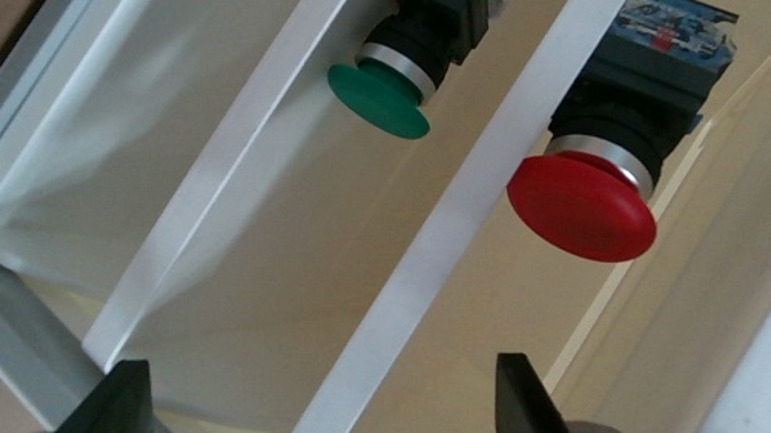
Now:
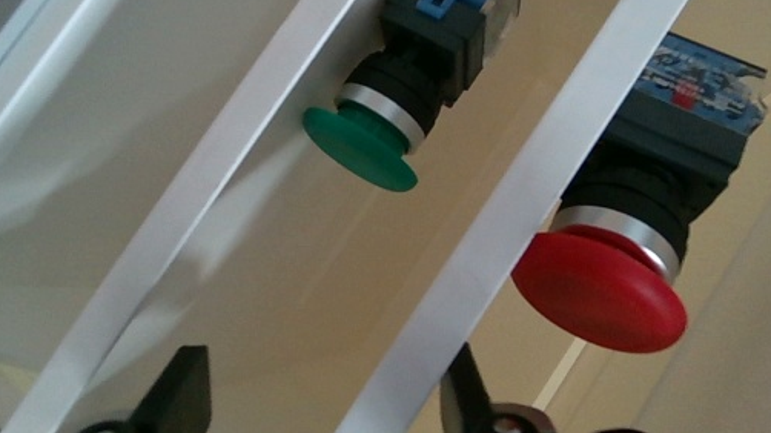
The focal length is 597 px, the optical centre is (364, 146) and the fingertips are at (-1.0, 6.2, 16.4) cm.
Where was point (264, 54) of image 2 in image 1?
[292, 17]
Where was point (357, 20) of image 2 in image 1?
out of view
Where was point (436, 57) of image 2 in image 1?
[444, 17]
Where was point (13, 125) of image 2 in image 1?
[77, 92]
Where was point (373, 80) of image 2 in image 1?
[389, 39]
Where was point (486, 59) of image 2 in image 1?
[491, 19]
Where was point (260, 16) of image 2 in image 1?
out of view
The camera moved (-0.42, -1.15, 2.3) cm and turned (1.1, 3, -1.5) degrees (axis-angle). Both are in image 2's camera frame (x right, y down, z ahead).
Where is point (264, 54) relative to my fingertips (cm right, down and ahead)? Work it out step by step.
In image 1: (292, 17)
Lens distortion: small
Without the rotation = (292, 17) rotated by (-1.1, -3, 1.5) degrees = (264, 26)
Shift in y = 26 - 54 = -28 px
Pixels from centre = 26 - 146 = -120 px
Depth = (focal length · move down - pixels from centre · move ahead) / shift = (597 · (-1.15) - (-120) · 2.3) / (-28) = (-686.55 - (-276)) / (-28) = -410.55 / (-28) = 14.7 cm
Right of the camera = (x - centre x) · depth / focal length = (264 - 364) · 14.7 / 597 = -2.5 cm
Down from the camera = (y - centre y) · depth / focal length = (54 - 146) · 14.7 / 597 = -2.3 cm
From the fingertips = (right, down, depth) - fingertips = (-2.5, -2.3, 14.7) - (-1.0, 6.2, 16.4) = (-1.5, -8.5, -1.7) cm
Is that point where the fingertips would close? no
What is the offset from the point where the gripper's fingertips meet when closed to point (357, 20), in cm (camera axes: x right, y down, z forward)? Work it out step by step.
In image 1: out of view, so can't triangulate
Depth ≈ 15.6 cm
Right of the camera = (x - centre x) · depth / focal length = (357 - 364) · 15.6 / 597 = -0.2 cm
Down from the camera = (y - centre y) · depth / focal length = (20 - 146) · 15.6 / 597 = -3.3 cm
From the fingertips = (right, down, depth) - fingertips = (-0.2, -3.3, 15.6) - (-1.0, 6.2, 16.4) = (0.8, -9.5, -0.8) cm
Is that point where the fingertips would close? no
